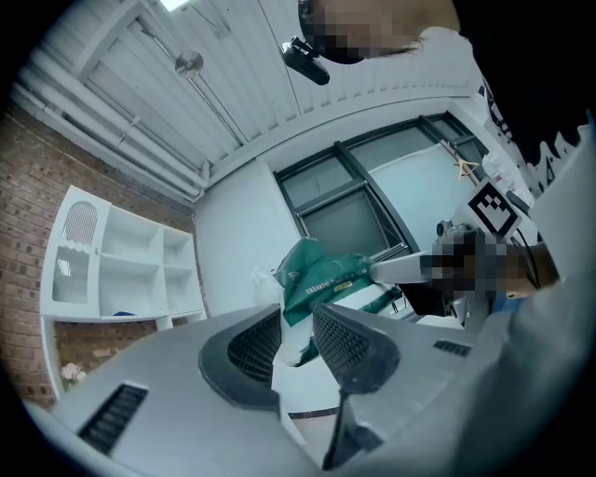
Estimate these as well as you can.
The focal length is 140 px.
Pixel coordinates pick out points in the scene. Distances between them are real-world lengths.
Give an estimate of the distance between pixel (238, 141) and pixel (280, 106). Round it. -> approx. 64 centimetres
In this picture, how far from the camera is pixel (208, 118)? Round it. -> approx. 105 centimetres
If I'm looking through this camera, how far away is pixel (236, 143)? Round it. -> approx. 145 centimetres
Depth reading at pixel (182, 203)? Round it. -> approx. 144 centimetres
